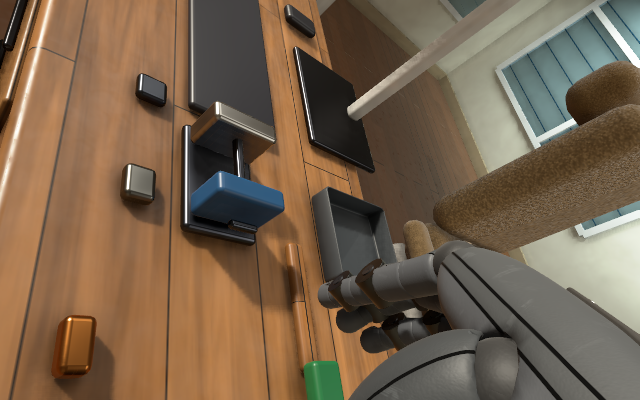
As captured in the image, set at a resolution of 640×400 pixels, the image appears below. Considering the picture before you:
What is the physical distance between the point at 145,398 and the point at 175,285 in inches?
5.08

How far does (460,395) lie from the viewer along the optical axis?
7.0cm

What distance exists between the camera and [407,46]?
5.137 metres

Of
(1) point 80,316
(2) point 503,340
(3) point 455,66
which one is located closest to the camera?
(2) point 503,340

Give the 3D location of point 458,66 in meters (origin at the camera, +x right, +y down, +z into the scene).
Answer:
(1.889, -1.821, 5.634)

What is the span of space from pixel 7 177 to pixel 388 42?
193.78 inches

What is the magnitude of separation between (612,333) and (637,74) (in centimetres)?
153.1

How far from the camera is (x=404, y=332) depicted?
168 millimetres

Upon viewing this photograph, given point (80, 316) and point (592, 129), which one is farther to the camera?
point (592, 129)

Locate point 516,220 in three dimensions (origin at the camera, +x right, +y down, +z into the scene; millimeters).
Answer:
(694, 72, 1459)

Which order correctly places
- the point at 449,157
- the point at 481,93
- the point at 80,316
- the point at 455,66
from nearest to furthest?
the point at 80,316, the point at 449,157, the point at 481,93, the point at 455,66

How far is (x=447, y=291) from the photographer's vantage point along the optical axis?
0.325ft

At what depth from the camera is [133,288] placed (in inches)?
18.48

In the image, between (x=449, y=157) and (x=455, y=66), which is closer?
(x=449, y=157)

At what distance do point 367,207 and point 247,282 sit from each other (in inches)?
14.13

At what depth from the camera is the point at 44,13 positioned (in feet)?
1.827

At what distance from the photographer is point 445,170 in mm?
4233

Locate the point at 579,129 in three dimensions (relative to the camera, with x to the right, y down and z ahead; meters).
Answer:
(0.774, -0.210, 1.232)

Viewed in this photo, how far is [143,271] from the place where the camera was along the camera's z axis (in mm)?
487

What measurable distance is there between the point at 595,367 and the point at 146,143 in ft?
1.951

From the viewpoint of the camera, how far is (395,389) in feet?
0.249

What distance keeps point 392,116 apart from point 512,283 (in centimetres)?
389.8

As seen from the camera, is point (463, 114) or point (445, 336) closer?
point (445, 336)
